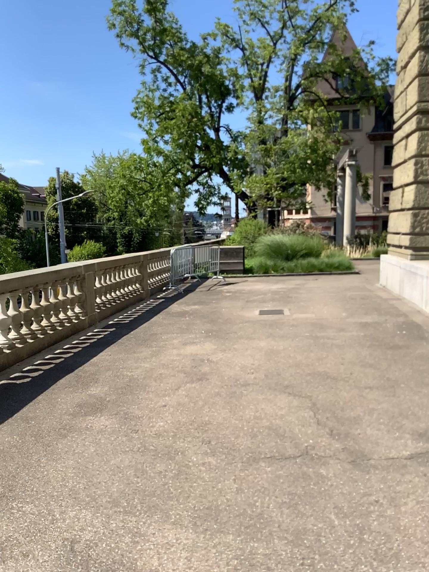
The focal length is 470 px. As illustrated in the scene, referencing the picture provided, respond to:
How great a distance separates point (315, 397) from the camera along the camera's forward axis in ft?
13.7

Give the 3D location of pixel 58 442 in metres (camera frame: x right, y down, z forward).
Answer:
(-1.17, 1.22, 3.57)

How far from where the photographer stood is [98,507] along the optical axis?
2.69 metres

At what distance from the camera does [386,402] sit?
13.2ft

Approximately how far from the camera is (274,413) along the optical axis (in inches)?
153

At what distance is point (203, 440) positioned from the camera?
3.46 meters

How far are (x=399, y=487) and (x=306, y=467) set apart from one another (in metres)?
0.56

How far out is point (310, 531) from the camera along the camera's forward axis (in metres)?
2.36

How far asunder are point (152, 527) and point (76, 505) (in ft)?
1.76

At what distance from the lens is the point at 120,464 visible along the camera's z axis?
3174 millimetres

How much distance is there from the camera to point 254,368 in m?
4.99

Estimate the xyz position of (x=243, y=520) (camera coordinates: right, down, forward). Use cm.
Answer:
(16, 126, 248)

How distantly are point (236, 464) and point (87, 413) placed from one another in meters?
1.63

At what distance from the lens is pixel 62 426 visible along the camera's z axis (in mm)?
3865

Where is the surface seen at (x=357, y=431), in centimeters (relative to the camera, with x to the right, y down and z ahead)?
(106, 111, 349)
